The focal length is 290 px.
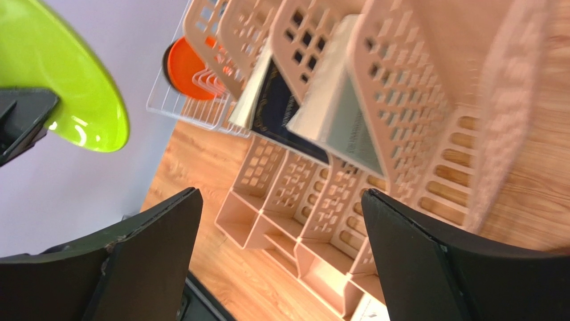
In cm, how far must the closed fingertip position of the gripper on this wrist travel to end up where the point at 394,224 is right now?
6.1

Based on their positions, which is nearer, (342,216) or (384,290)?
(384,290)

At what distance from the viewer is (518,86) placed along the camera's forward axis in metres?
0.20

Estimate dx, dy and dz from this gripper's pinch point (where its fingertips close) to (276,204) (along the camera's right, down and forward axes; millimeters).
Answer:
(-7, 54, 302)

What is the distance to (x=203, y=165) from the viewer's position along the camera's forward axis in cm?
69.7

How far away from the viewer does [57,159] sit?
2.312 feet

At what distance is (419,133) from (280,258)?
0.29 m

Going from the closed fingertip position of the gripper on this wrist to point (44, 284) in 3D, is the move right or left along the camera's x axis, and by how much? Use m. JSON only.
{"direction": "left", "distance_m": 0.044}

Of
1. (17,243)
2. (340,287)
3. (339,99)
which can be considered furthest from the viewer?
(17,243)

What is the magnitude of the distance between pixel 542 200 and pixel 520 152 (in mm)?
58

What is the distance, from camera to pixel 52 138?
27.10 inches

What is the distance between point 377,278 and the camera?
0.37 metres

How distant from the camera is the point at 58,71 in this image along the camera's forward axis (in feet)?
0.75

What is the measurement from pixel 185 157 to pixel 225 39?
50.8cm

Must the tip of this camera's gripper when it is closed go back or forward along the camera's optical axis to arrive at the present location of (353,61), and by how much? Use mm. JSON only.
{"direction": "forward", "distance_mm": 43}

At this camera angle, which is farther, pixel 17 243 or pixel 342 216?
pixel 17 243

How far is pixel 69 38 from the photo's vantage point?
0.20 meters

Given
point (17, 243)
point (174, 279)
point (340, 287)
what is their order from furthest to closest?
point (17, 243), point (340, 287), point (174, 279)

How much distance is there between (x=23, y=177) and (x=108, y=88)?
2.169 ft

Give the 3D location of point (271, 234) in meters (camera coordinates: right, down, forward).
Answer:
(-0.015, 0.122, 0.466)

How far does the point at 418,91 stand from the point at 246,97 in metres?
0.18

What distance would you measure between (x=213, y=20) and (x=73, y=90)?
19.1 cm

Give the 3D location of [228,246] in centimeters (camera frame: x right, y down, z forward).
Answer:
(-10.6, 17.5, 57.6)

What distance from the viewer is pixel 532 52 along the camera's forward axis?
0.19 meters

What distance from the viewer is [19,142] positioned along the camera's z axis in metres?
0.26

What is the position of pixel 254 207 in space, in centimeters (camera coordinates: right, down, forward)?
(-4.2, 7.4, 44.6)

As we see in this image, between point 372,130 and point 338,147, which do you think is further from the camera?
point 338,147
